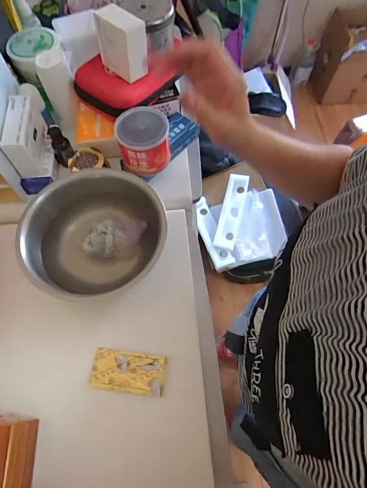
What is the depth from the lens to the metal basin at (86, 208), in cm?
48.1
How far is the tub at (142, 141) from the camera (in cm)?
52.0
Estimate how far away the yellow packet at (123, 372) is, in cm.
42.9
